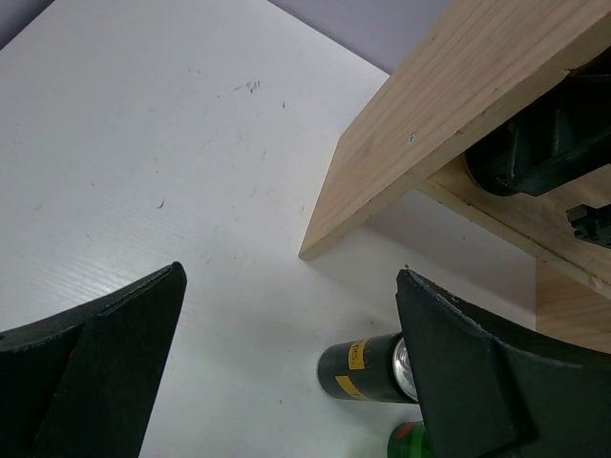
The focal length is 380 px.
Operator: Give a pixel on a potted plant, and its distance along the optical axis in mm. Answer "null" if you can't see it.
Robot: null
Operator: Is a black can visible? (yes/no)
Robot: Yes
